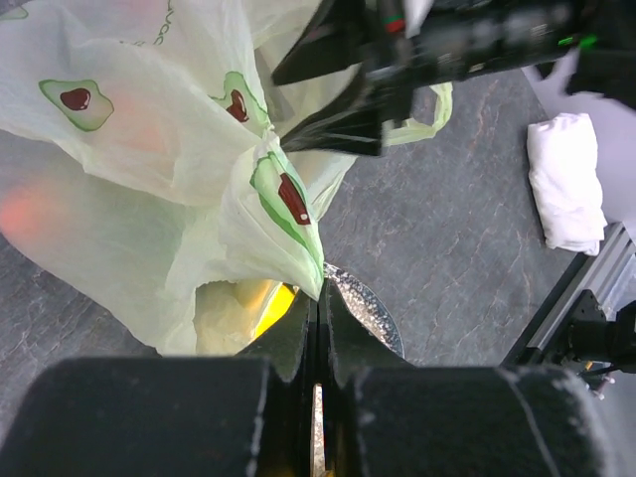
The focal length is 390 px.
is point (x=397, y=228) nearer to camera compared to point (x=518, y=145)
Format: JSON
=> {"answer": true}
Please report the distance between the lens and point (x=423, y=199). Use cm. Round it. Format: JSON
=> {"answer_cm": 54}
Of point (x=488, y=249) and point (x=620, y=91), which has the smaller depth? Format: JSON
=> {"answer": "point (x=620, y=91)"}
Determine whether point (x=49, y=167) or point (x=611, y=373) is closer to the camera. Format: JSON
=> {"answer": "point (x=49, y=167)"}
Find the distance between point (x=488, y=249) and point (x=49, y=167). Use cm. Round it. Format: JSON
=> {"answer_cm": 55}
